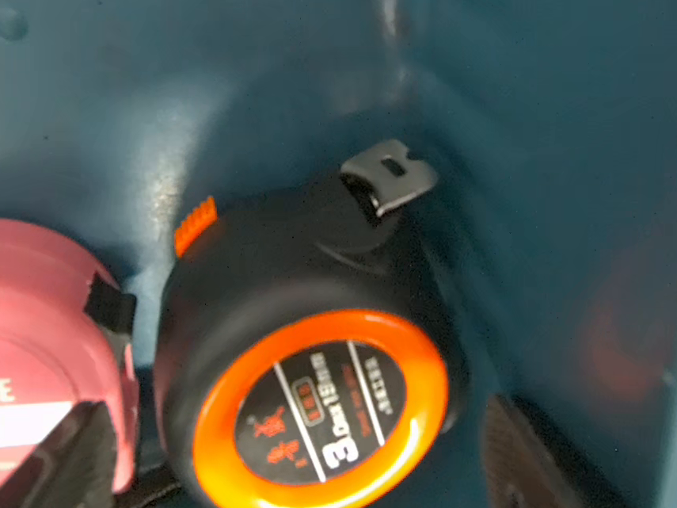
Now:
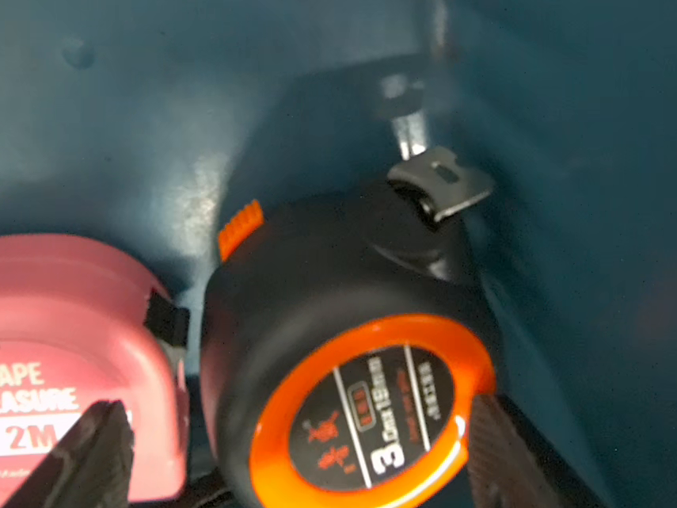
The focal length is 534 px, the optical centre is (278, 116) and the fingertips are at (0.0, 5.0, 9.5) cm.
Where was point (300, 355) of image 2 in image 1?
[243, 349]
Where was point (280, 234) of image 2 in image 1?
[231, 231]
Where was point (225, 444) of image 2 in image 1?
[173, 438]
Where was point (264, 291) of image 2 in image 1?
[212, 285]
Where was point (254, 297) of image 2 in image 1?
[203, 291]
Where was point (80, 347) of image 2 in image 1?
[16, 336]
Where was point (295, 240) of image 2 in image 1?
[245, 236]
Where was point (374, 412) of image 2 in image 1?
[322, 407]
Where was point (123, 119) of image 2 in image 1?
[61, 96]
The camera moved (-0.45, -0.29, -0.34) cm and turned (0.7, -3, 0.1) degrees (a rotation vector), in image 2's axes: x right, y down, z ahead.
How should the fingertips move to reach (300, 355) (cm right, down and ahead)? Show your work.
Same point in image 1: (243, 349)
Lens distortion: small
With the camera's turn undone = (243, 349) rotated by (-0.7, 3, -0.1) degrees = (271, 356)
Parallax in x = 271 − 300 = -29 px
Pixels from centre = 271 − 278 = -7 px
Depth = (focal length × move right − pixels from centre × move ahead) ÷ parallax = (534 × (-0.45) − (-7) × (-0.34)) ÷ (-29) = (-240.3 − 2.38) ÷ (-29) = -242.68 ÷ (-29) = 8.4 cm
Right of the camera ≈ 0.3 cm
Down from the camera ≈ 3.5 cm
From the fingertips = (right, down, depth) − fingertips = (0.3, 3.5, 8.4) − (0.0, 5.0, 9.5) = (0.3, -1.5, -1.1) cm
Would closing now pinch that exact spot? no
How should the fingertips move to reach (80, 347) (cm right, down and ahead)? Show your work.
Same point in image 1: (16, 336)
Lens distortion: small
With the camera's turn undone = (16, 336) rotated by (-0.7, 3, -0.1) degrees = (49, 339)
Parallax in x = 49 − 80 = -31 px
Pixels from centre = 49 − 278 = -229 px
Depth = (focal length × move right − pixels from centre × move ahead) ÷ parallax = (534 × (-0.45) − (-229) × (-0.34)) ÷ (-31) = (-240.3 − 77.86) ÷ (-31) = -318.16 ÷ (-31) = 10.3 cm
Right of the camera ≈ -3.8 cm
Down from the camera ≈ 4.2 cm
From the fingertips = (right, down, depth) − fingertips = (-3.8, 4.2, 10.3) − (0.0, 5.0, 9.5) = (-3.8, -0.8, 0.8) cm
Would closing now pinch that exact spot? maybe
